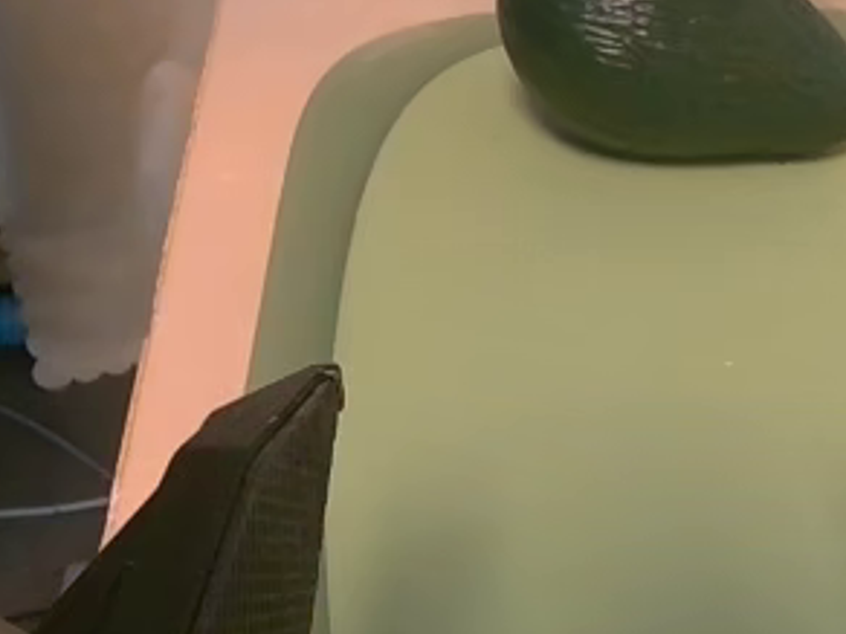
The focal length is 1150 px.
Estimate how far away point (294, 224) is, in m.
0.281
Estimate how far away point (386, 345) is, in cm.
24.7
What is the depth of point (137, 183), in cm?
115.6
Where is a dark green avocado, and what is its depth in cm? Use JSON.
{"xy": [659, 47], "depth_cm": 28.0}
